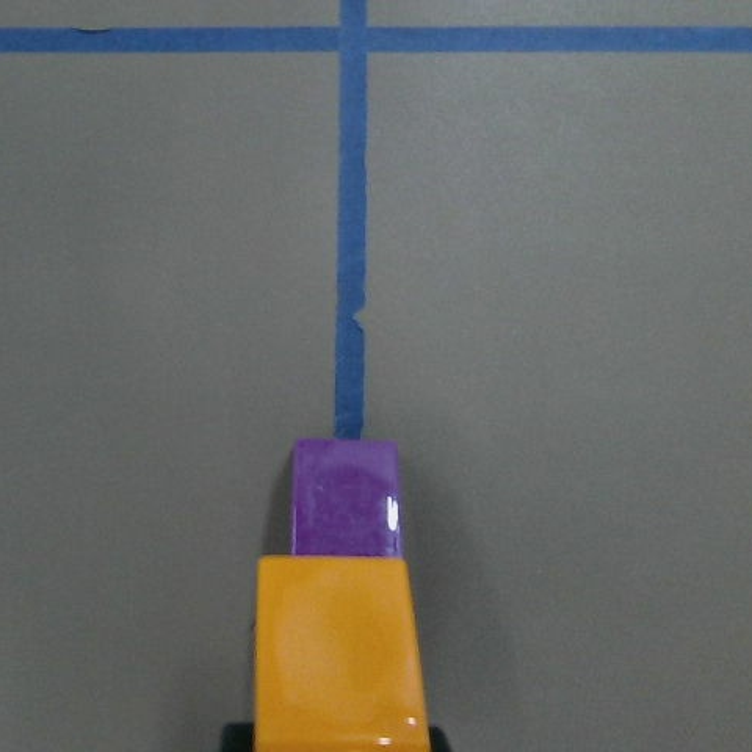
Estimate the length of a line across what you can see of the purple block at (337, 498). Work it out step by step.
True size ≈ 3.0 cm
Edges: (290, 498), (398, 498)
Size in the image = 398 - 290 = 108 px
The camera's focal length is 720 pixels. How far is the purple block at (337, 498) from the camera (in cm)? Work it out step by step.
Depth = focal length · true size / size in the image = 720 · 3.0 / 108 = 20.0 cm
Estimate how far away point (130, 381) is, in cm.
24.3
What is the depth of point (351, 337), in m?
0.242
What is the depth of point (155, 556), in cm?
23.2
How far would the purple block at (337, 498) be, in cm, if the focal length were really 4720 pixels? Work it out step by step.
Depth = focal length · true size / size in the image = 4720 · 3.0 / 108 = 131.1 cm
